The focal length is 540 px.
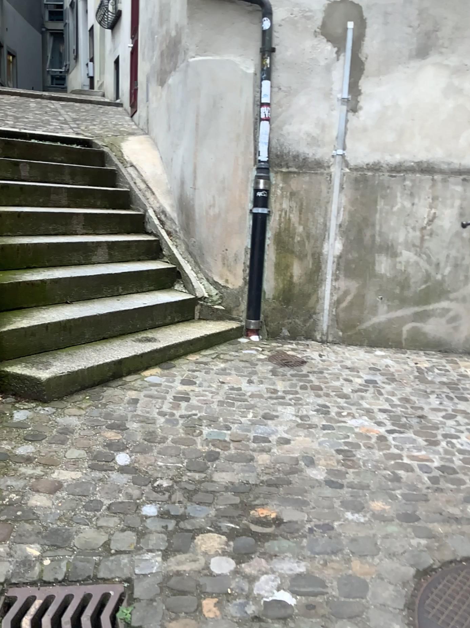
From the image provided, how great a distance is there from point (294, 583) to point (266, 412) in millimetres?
1235

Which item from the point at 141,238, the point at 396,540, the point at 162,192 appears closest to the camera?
the point at 396,540

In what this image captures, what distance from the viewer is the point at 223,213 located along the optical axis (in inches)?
162

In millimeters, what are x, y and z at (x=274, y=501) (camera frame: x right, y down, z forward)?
(156, 741, 2150)

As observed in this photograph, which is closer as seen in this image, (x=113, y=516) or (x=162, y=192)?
(x=113, y=516)

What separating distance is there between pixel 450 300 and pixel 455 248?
14.8 inches

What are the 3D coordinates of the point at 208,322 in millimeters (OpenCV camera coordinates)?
(-199, 67, 4022)

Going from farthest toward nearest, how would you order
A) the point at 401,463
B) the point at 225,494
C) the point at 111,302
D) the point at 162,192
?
the point at 162,192, the point at 111,302, the point at 401,463, the point at 225,494

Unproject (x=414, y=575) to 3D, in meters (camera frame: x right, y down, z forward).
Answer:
(0.59, 0.85, 1.78)

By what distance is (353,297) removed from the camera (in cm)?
407

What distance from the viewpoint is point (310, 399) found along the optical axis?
3108 mm

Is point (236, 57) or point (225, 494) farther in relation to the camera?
point (236, 57)

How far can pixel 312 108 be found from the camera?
3969 mm

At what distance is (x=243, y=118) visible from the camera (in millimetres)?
3984

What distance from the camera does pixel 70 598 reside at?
1664 millimetres

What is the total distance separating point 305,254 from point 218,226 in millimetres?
698

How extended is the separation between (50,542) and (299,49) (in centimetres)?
357

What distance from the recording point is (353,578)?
1.76 m

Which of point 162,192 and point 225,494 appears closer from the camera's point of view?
point 225,494

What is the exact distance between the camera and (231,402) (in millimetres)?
3016

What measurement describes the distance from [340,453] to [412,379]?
1181 mm

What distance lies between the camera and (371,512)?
211 cm

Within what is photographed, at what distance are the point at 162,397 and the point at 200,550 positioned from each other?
1220mm
